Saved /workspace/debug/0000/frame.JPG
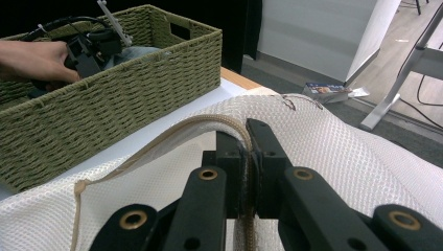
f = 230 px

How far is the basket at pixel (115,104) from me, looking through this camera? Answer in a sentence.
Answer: The basket at pixel (115,104) appears at a camera distance of 33 centimeters.
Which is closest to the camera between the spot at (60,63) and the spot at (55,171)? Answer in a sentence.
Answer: Between the spot at (60,63) and the spot at (55,171), the lens is nearest to the spot at (55,171).
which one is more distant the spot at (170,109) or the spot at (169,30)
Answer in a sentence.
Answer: Depth comparison of the spot at (170,109) and the spot at (169,30): the farther is the spot at (169,30).
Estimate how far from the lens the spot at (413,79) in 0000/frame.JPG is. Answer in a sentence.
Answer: The spot at (413,79) in 0000/frame.JPG lies at roughly 163 centimeters from the camera.
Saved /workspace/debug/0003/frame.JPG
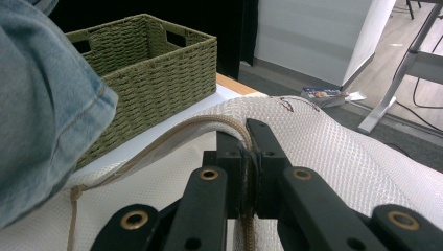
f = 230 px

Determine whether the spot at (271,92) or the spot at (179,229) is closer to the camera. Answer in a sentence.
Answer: The spot at (271,92) and the spot at (179,229) differ in depth, and the closer of them is the spot at (179,229).
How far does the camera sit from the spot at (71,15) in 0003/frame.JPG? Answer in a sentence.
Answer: The spot at (71,15) in 0003/frame.JPG has a depth from the camera of 78 centimeters.
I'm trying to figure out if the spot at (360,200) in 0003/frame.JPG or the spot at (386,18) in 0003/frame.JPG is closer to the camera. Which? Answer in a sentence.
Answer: Between the spot at (386,18) in 0003/frame.JPG and the spot at (360,200) in 0003/frame.JPG, the nearer to the camera turns out to be the spot at (360,200) in 0003/frame.JPG.
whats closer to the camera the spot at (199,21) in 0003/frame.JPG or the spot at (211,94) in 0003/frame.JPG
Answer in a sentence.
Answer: Checking the spot at (199,21) in 0003/frame.JPG against the spot at (211,94) in 0003/frame.JPG, the one with less depth is the spot at (211,94) in 0003/frame.JPG.
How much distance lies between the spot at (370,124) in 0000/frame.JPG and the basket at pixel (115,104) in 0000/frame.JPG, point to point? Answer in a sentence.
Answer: The distance from the spot at (370,124) in 0000/frame.JPG to the basket at pixel (115,104) in 0000/frame.JPG is 138 centimeters.
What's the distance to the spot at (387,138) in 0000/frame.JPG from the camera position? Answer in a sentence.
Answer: The estimated depth of the spot at (387,138) in 0000/frame.JPG from the camera is 125 centimeters.
